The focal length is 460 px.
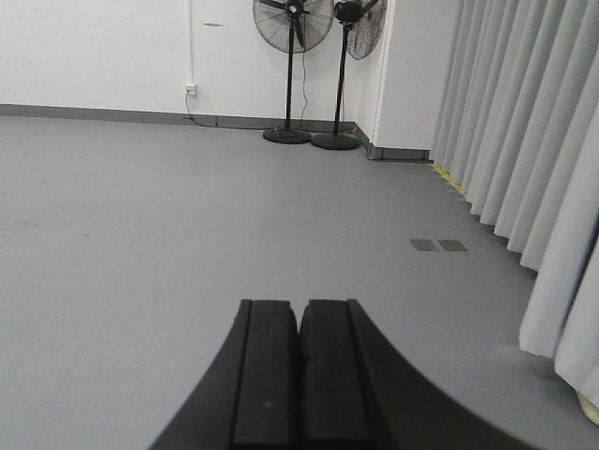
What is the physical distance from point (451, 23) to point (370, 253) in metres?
1.767

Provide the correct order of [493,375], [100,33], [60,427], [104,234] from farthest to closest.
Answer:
[100,33], [104,234], [493,375], [60,427]

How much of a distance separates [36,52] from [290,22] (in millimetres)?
1970

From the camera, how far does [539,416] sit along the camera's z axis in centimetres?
127.2

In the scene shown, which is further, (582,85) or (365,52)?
(365,52)

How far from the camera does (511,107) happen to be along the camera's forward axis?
209.1 cm

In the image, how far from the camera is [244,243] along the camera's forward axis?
2063mm

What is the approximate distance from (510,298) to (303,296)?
802 millimetres

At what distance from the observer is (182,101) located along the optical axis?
3.809m

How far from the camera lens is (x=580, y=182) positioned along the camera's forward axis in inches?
43.20

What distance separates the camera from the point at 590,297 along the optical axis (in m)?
1.143

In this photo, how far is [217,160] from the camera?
3.088 metres

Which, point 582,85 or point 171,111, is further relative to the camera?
point 171,111

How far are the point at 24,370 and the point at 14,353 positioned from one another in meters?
0.091

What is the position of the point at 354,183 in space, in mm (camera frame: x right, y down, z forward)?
(350, -171, 2865)

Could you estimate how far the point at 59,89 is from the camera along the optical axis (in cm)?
372.9

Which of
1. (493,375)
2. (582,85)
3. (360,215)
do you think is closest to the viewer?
(493,375)

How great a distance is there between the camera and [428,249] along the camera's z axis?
2.121 m

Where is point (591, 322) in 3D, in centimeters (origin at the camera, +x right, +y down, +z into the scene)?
(73.1, 27.8, 115.9)

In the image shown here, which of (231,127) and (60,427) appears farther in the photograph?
(231,127)

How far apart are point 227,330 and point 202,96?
108.69 inches

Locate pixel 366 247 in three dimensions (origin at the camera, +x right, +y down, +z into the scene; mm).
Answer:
(312, 168, 2101)

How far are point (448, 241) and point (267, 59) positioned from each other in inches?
87.22
